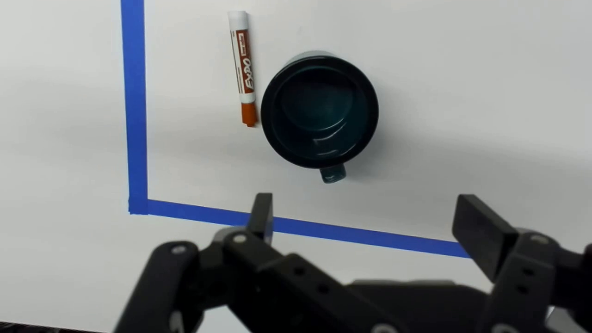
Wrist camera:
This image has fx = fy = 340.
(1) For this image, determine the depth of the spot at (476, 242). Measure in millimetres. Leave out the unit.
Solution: 140
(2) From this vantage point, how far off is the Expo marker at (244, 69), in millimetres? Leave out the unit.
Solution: 359
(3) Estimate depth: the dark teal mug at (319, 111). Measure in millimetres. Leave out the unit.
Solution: 362
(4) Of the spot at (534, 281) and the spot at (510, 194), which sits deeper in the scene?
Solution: spot at (510, 194)
